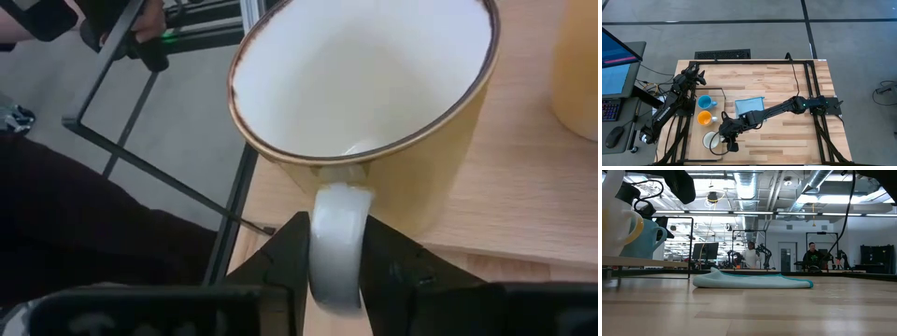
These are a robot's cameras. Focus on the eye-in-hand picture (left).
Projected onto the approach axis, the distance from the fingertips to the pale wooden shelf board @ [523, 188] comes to 60 mm.
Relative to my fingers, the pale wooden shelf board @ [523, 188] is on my right.
